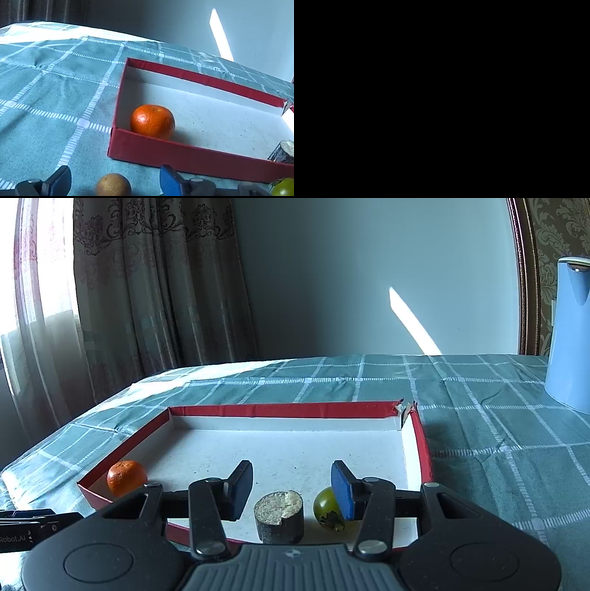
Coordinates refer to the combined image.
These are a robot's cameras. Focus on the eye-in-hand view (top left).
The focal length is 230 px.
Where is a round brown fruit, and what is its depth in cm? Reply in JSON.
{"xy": [113, 191], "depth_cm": 14.7}
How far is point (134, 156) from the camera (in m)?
0.196
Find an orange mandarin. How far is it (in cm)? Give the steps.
Pixel: (152, 121)
Edge pixels: (130, 116), (175, 125)
Size in pixels = √((175 − 130)² + (125 − 116)²) = 46 px
Actual size ≈ 4.4 cm
Distance from the camera = focal length × actual size ÷ size in pixels = 230 × 4.4 ÷ 46 = 22.0 cm
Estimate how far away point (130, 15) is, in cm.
117.7
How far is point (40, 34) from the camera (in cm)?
50.4
